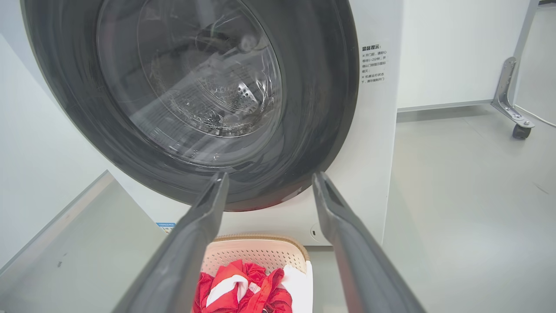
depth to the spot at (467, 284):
43.8 centimeters
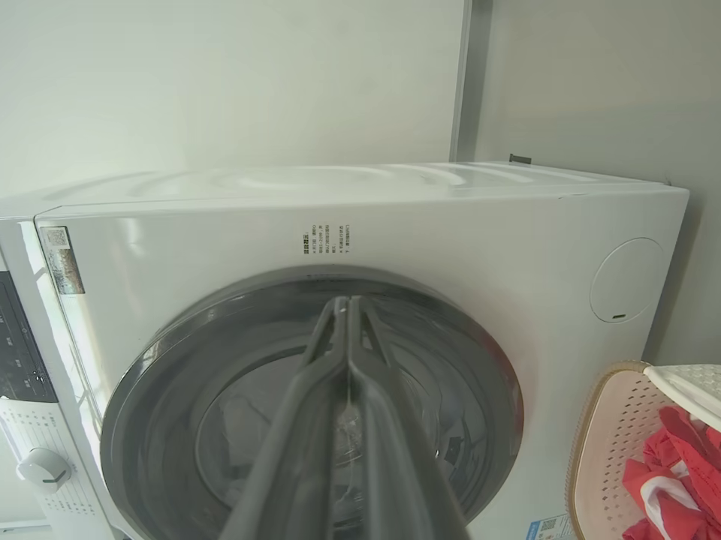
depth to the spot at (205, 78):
85.0 centimeters
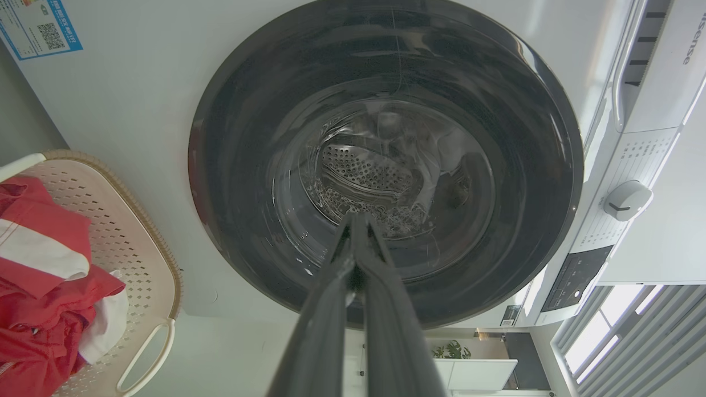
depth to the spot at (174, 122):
35.3 centimeters
